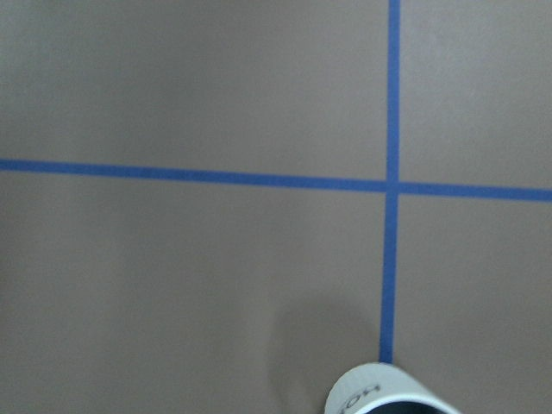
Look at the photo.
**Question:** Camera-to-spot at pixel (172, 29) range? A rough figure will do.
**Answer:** 35cm or so.

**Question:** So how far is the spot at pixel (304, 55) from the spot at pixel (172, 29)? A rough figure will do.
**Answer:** roughly 12cm

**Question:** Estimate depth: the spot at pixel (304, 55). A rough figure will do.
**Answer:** Its depth is about 34cm.

